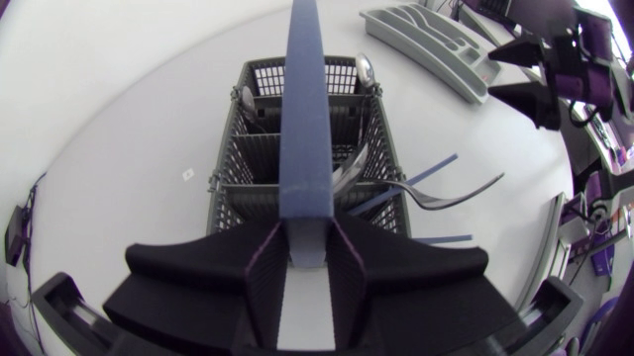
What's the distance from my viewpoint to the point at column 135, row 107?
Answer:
39.0 cm from the camera.
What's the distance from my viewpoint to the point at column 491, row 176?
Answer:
29.0 cm from the camera.
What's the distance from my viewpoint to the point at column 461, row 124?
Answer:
34.6 cm from the camera.
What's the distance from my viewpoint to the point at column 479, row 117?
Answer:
35.7 cm from the camera.
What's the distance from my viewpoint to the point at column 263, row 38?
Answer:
48.9 cm from the camera.
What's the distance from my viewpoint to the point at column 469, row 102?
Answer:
37.6 cm from the camera.
